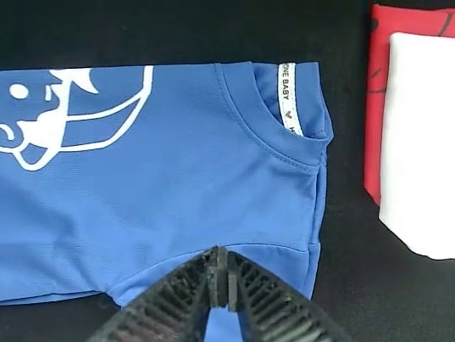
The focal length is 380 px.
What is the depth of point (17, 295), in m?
0.28
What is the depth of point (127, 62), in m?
0.28
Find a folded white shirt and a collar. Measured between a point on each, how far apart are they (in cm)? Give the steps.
Folded white shirt: at (446, 144), depth: about 25.0 cm
Collar: at (302, 109), depth: about 25.6 cm
Difference in the image plane: about 9.6 cm
Depth difference = 25.6 - 25.0 = 0.6 cm
Total distance = sqrt(difference in the image plane^2 + depth difference^2) = sqrt(9.6^2 + 0.6^2) = 9.6 cm
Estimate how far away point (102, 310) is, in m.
0.29
